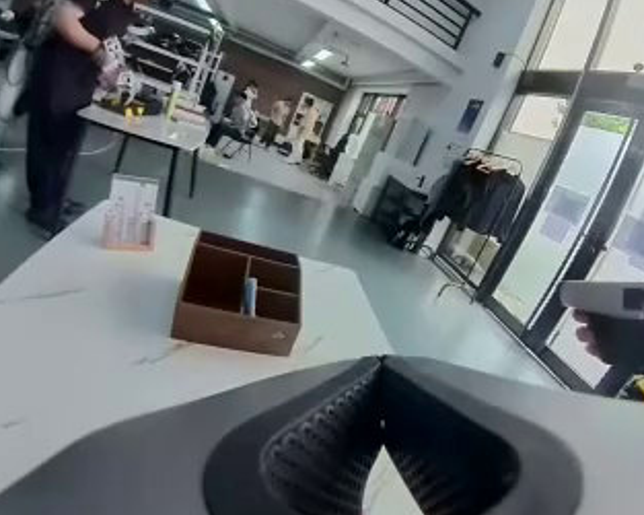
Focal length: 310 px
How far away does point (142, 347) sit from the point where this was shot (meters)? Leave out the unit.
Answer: 0.44
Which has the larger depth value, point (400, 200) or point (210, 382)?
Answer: point (400, 200)
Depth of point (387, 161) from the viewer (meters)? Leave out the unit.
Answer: 4.22
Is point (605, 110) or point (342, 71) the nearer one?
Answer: point (605, 110)
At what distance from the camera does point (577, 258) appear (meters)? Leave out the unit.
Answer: 2.18
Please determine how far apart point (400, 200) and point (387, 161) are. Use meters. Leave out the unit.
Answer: 0.67
